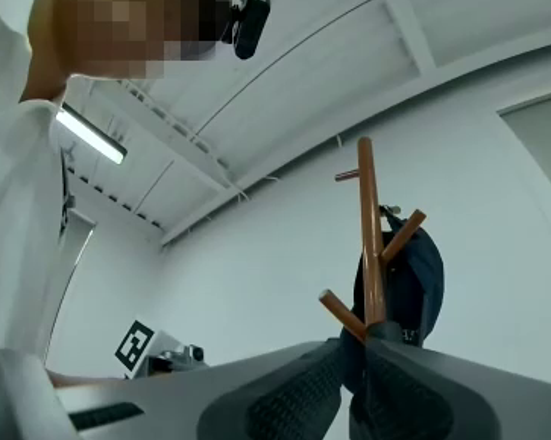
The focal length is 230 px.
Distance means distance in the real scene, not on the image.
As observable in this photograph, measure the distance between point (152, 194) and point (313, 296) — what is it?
2.53 metres

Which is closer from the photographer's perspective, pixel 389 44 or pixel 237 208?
pixel 389 44

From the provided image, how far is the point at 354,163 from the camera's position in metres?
1.34

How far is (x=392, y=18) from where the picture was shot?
38.22 inches

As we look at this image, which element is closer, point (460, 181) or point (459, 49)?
point (460, 181)

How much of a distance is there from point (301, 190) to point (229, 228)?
837mm

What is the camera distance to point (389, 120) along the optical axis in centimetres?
131.8

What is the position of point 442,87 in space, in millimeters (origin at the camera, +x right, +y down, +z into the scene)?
(1032, -909, 1111)

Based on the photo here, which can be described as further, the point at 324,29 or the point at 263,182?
the point at 263,182

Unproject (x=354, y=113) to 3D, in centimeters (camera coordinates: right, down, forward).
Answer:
(47.8, -70.4, 134.3)

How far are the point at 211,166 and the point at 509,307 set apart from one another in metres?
2.27

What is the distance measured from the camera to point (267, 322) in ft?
3.89

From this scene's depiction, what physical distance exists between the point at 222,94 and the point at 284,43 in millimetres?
609

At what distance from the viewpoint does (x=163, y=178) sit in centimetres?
252.9

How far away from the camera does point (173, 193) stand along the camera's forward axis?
2.70 meters

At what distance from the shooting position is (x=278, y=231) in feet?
5.05

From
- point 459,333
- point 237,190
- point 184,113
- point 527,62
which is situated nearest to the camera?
point 459,333

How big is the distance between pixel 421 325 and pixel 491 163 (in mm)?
929

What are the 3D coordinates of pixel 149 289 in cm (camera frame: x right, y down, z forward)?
(-176.0, 91.3, 309.1)

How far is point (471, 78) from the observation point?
37.92 inches

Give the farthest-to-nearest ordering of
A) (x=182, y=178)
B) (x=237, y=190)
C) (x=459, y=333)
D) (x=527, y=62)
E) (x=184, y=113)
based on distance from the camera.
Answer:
(x=182, y=178) > (x=237, y=190) > (x=184, y=113) > (x=527, y=62) > (x=459, y=333)

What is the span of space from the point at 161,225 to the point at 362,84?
10.298ft

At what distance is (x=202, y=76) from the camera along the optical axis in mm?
1578
